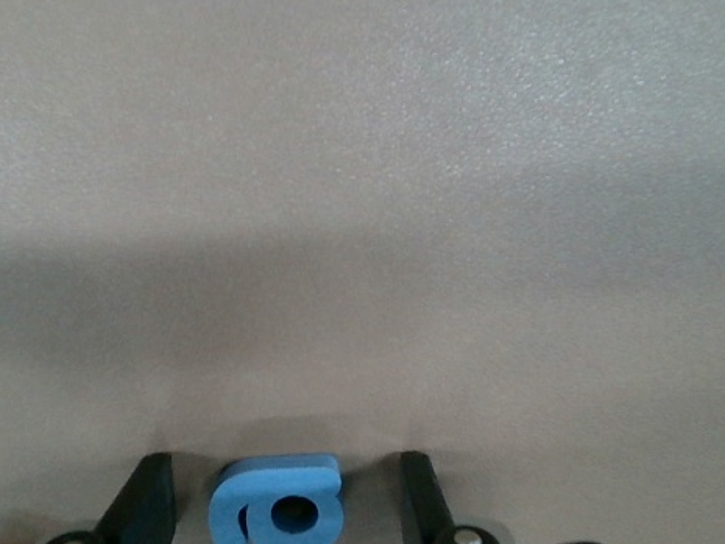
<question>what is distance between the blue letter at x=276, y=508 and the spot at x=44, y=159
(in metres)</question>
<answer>0.102</answer>
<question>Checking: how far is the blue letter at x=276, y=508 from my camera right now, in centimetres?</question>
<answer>14.9</answer>
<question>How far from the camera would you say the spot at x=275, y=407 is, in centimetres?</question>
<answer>15.0</answer>
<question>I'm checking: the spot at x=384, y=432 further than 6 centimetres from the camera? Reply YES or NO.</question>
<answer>YES</answer>
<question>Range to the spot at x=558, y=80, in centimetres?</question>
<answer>14.4</answer>
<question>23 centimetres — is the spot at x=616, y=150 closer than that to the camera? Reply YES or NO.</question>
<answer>YES</answer>
